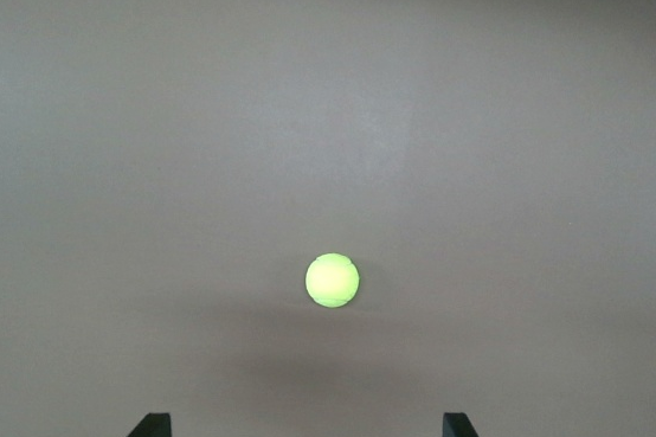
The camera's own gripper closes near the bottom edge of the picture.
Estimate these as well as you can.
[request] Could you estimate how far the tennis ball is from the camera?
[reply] 21.6 inches.
